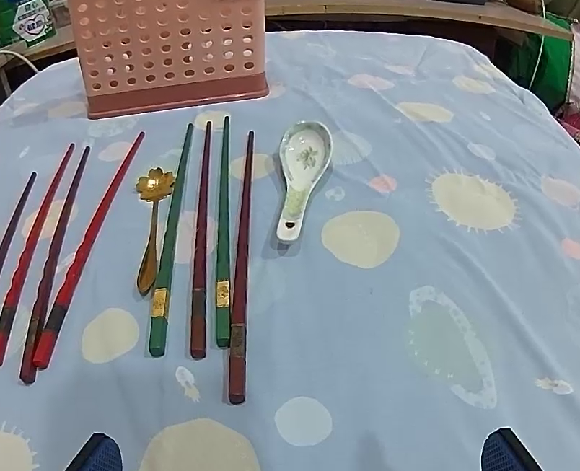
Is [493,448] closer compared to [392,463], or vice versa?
[493,448]

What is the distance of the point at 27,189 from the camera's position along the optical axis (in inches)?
13.04

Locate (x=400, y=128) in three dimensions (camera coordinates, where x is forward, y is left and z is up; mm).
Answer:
(369, -93, 94)

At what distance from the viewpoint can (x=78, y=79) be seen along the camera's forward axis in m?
0.526

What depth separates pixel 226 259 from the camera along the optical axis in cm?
24.9

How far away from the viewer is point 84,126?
40.7cm

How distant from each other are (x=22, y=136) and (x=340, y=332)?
397 millimetres

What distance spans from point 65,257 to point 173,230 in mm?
74

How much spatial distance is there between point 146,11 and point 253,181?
204 mm

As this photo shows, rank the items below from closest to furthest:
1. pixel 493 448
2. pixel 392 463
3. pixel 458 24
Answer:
pixel 493 448, pixel 392 463, pixel 458 24

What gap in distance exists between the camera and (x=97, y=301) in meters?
0.233

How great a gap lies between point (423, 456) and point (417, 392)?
0.031 metres

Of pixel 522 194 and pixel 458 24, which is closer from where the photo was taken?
pixel 522 194

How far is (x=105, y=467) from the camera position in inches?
3.68

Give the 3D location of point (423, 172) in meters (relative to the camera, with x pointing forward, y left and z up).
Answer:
(0.315, -0.096, 0.048)

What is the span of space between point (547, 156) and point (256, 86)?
0.279 m

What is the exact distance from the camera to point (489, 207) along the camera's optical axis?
286 mm

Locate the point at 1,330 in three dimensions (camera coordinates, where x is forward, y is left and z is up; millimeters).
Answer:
(217, 168, -48)

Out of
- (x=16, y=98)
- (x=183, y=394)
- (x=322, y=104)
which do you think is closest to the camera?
(x=183, y=394)

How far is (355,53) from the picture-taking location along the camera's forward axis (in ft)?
1.762

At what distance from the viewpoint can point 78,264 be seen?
0.831ft

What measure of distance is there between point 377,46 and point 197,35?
28.6 centimetres

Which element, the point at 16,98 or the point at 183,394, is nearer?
the point at 183,394
